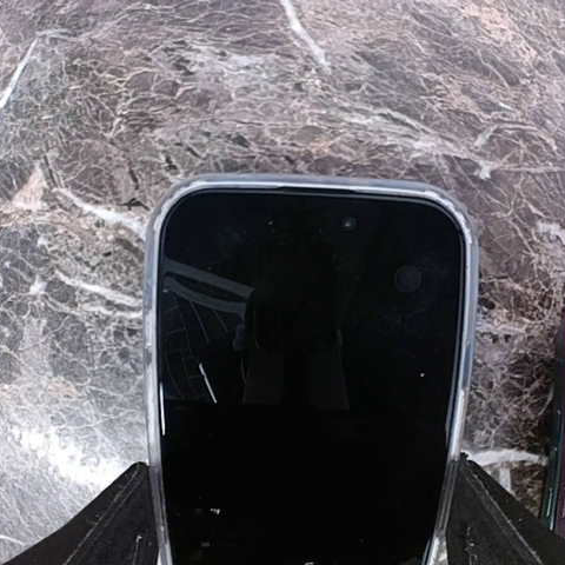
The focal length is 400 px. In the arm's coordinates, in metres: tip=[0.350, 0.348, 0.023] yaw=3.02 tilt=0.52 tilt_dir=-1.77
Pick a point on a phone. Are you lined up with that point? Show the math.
Phone: at (310, 300)
Where the gripper would land: (302, 488)
Gap right in the picture ≈ 0.001 m
Gap up in the picture ≈ 0.048 m
Picture right, in the arm's axes = (cos(yaw), sin(yaw)) = (cos(3.02), sin(3.02)) = (-0.993, 0.121)
Picture up, in the arm's axes = (-sin(yaw), cos(yaw)) = (-0.121, -0.993)
Move = gap right * picture right + gap up * picture up = 0.001 * (-0.993, 0.121) + 0.048 * (-0.121, -0.993) = (-0.007, -0.048) m
New position = tip + move = (0.350, 0.348) + (-0.007, -0.048) = (0.343, 0.300) m
Distance to move = sqrt((-0.007)^2 + (-0.048)^2) = 0.049 m
Lined up (within 0.02 m)? 0.049 >= 0.02, so no
